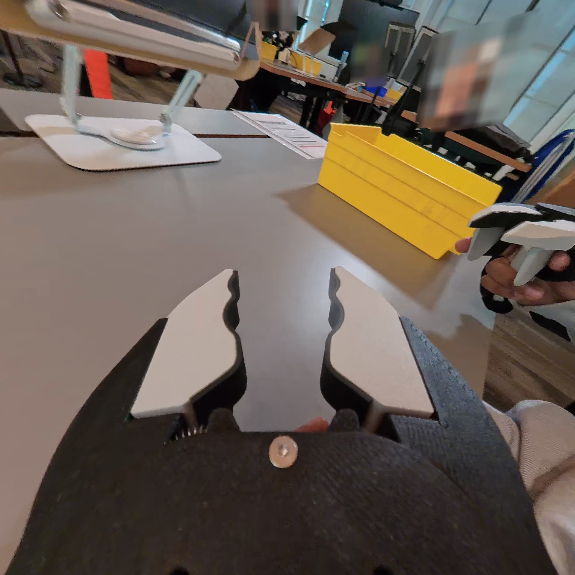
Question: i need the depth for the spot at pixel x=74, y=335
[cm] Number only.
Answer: 16.6

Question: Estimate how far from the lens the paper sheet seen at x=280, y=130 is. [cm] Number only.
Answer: 67.3

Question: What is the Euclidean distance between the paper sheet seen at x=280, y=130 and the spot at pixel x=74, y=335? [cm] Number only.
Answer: 70.3

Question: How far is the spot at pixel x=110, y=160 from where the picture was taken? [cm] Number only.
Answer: 32.0

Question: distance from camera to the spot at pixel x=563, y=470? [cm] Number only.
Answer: 24.5

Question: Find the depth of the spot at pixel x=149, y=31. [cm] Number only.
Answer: 24.3

